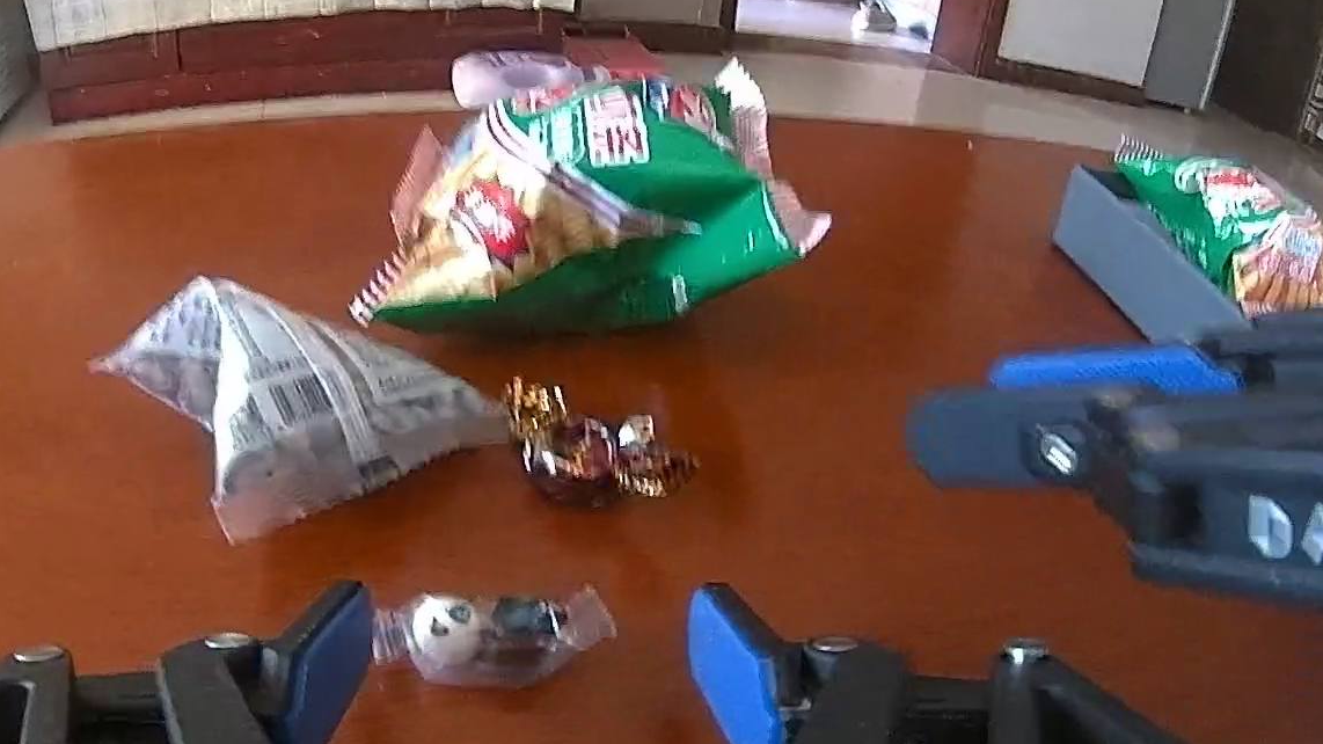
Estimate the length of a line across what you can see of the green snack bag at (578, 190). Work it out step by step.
True span ≈ 7.6 cm
Edges: (563, 91), (600, 330)
Span in the image = √((600 - 563)² + (330 - 91)²) = 242 px
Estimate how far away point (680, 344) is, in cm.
27.8
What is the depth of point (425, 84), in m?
1.822
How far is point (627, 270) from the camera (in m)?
0.256
